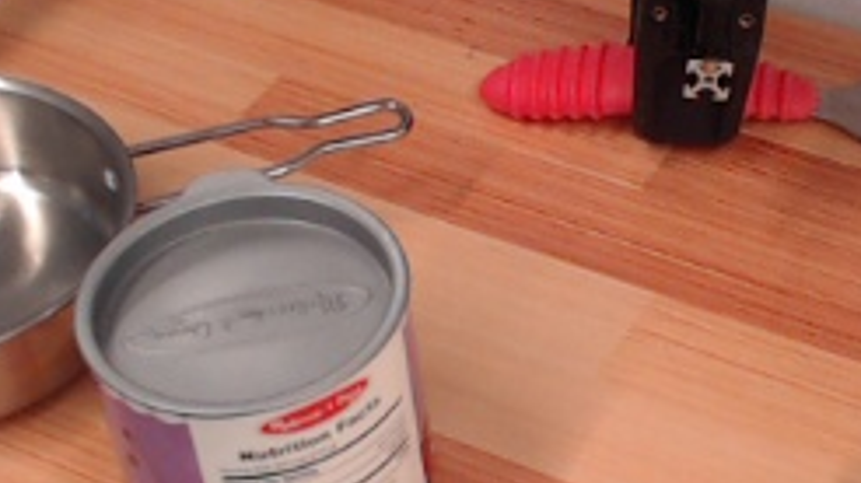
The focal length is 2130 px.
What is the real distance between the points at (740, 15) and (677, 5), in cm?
1.5
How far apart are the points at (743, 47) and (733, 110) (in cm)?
2.2
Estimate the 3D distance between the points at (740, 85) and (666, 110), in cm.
2.2
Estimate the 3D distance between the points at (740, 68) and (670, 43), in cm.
1.8
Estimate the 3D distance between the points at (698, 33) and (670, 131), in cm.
4.8
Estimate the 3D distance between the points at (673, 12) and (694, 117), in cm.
3.8
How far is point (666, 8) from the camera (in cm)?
48.3
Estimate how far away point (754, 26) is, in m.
0.49
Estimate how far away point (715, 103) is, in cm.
51.3
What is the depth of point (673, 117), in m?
0.52
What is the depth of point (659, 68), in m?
0.49
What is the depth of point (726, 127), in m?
0.52
